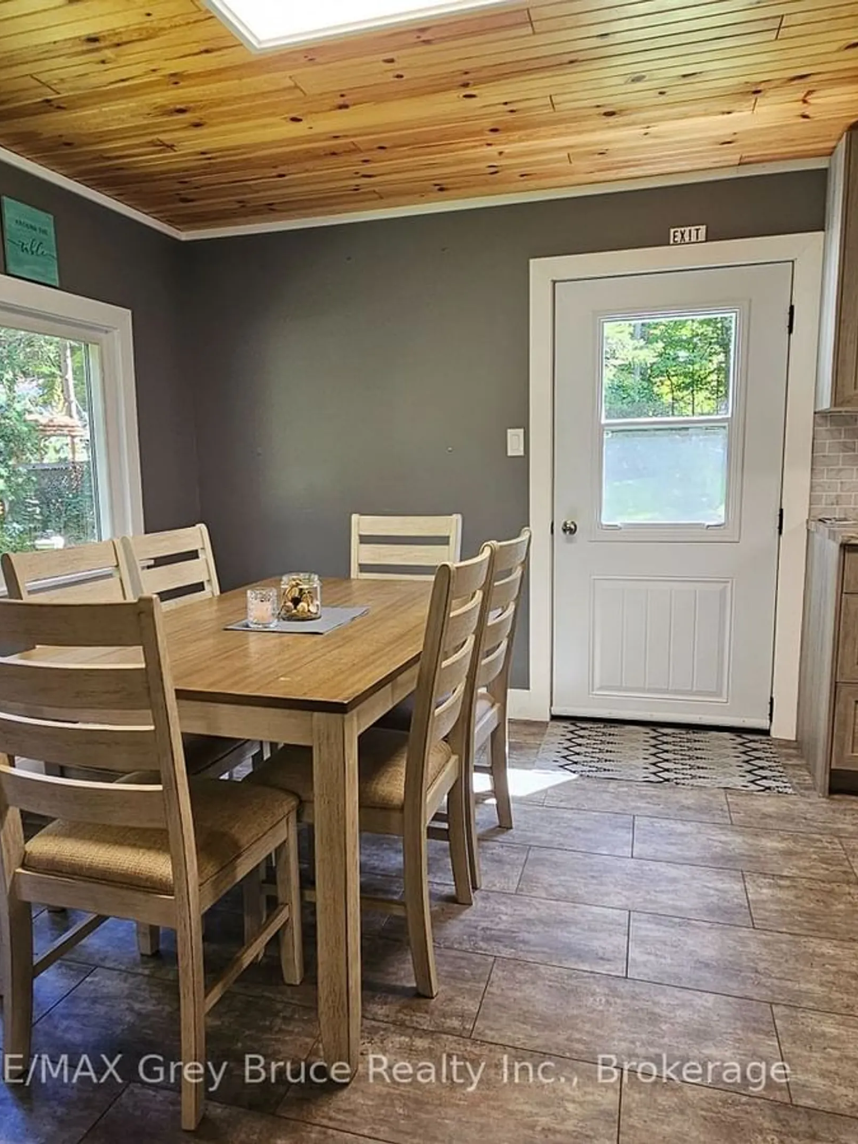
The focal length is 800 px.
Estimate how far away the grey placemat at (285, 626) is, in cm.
209.0
